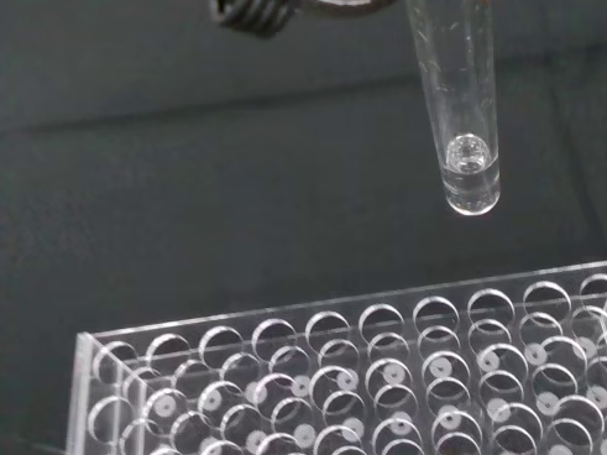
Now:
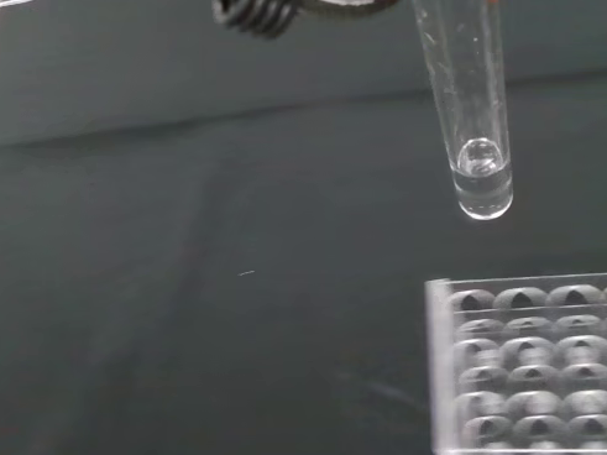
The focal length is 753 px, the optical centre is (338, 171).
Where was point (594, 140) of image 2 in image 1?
[284, 169]
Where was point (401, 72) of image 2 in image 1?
[102, 99]
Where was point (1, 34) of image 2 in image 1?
out of view
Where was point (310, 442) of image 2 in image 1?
out of view
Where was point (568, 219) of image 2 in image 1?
[253, 252]
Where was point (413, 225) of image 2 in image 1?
[99, 266]
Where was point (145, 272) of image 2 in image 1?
out of view
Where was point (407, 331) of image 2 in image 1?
hidden
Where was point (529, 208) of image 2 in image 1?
[218, 242]
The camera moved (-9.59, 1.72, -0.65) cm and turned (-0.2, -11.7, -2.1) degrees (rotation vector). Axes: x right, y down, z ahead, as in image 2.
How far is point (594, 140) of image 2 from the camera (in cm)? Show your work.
Match in image 1: (284, 169)
Lens distortion: small
Corrected for the turn = (284, 169) rotated by (0.2, 11.7, 2.1) degrees = (439, 167)
Shift in x = 439 − 594 = -155 px
Pixels from centre = 439 − 338 = 101 px
Depth = (focal length × move right − pixels from centre × move ahead) / shift = (753 × (-9.59) − 101 × (-0.65)) / (-155) = (-7221.27 − (-65.65)) / (-155) = -7155.62 / (-155) = 46.2 cm
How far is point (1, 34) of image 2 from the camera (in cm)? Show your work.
Match in image 1: out of view, so can't triangulate
Depth by eye ≈ 71.2 cm
